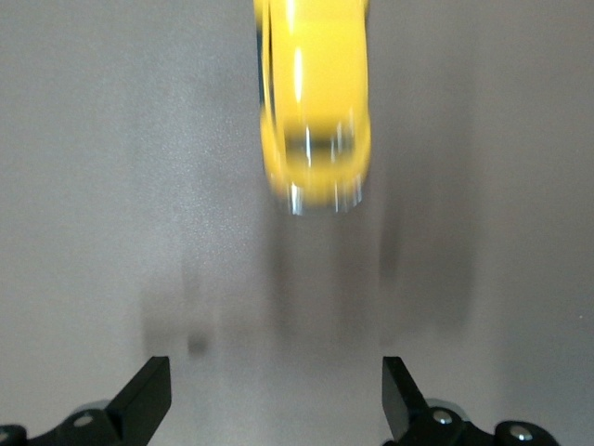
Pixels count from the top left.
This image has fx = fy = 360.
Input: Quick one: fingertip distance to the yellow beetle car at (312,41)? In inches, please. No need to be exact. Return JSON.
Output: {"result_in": 5}
